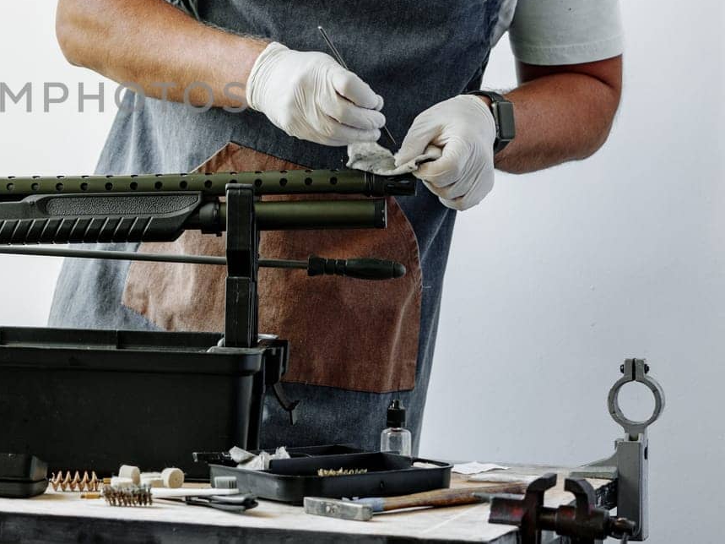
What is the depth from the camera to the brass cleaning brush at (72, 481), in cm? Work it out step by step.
Opposite edges: (49, 482), (102, 482)
True span across the view ~ 5.2 cm
Apparent span = 102 - 49 = 53 px
Focal length ~ 3660 px
Distance = focal length * true span / apparent span = 3660 * 5.2 / 53 = 359.1 cm
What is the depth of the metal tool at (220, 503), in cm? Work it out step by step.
Opposite edges: (184, 503), (258, 503)
True span across the view ~ 7.1 cm
Apparent span = 258 - 184 = 74 px
Distance = focal length * true span / apparent span = 3660 * 7.1 / 74 = 351.2 cm
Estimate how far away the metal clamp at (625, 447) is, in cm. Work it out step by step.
Opposite edges: (641, 358), (620, 519)
True span across the view ~ 16.3 cm
Apparent span = sqrt((641 - 620)**2 + (519 - 358)**2) = 162 px
Distance = focal length * true span / apparent span = 3660 * 16.3 / 162 = 368.3 cm
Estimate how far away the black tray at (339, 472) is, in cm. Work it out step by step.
Opposite edges: (210, 480), (449, 466)
True span across the view ~ 23.3 cm
Apparent span = sqrt((449 - 210)**2 + (480 - 466)**2) = 239 px
Distance = focal length * true span / apparent span = 3660 * 23.3 / 239 = 356.8 cm
